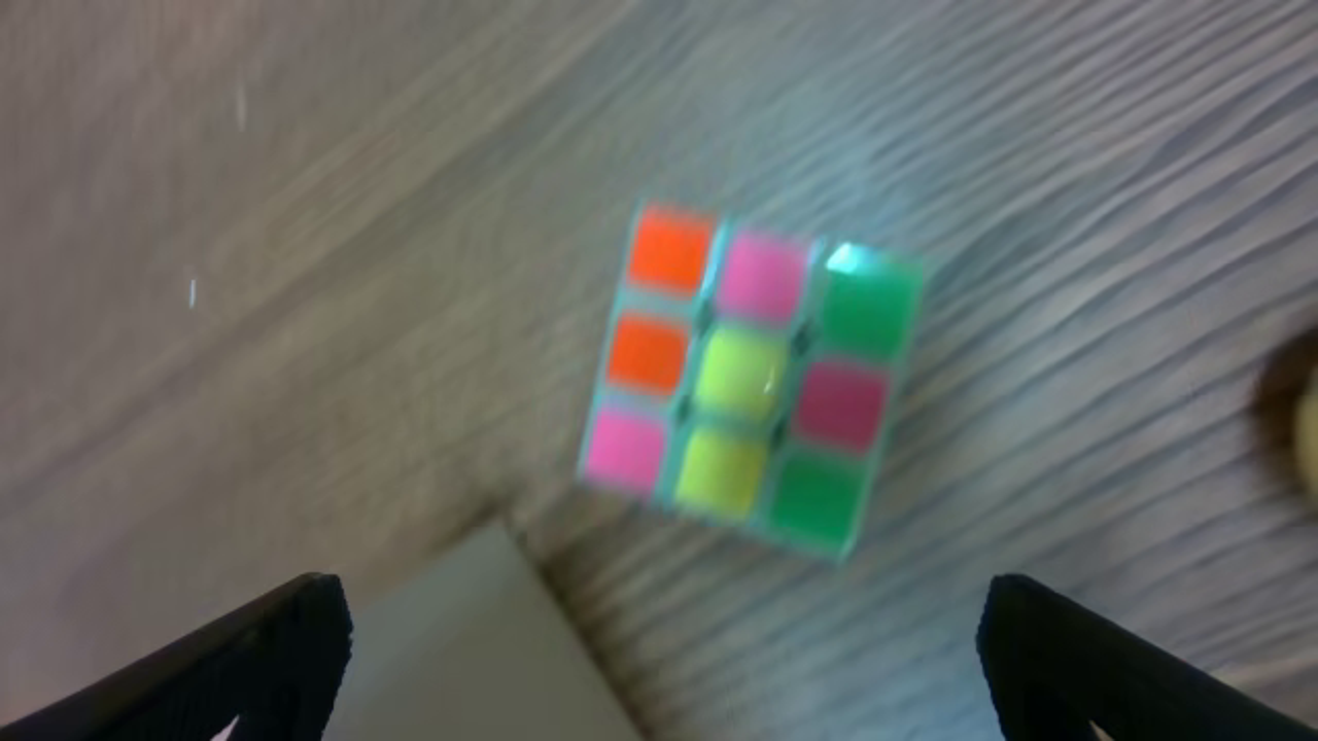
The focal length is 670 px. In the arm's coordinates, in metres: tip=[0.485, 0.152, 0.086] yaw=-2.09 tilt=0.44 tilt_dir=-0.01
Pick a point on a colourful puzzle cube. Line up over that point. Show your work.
Colourful puzzle cube: at (762, 326)
Spot straight below the gripper: (728, 477)
Error right in the image: about 0.013 m
Error up in the image: about 0.041 m
Image right, in the arm's axes = (cos(yaw), sin(yaw)) = (cos(-2.09), sin(-2.09)) = (-0.496, -0.868)
Image up, in the arm's axes = (-sin(yaw), cos(yaw)) = (0.868, -0.496)
Move = error right * image right + error up * image up = 0.013 * (-0.496, -0.868) + 0.041 * (0.868, -0.496) = (0.029, -0.032) m
Target = tip + move = (0.485, 0.152) + (0.029, -0.032) = (0.514, 0.120) m
Length of the move = sqrt(0.029^2 + (-0.032)^2) = 0.043 m
Already lined up (within 0.02 m)? 0.043 >= 0.02, so no
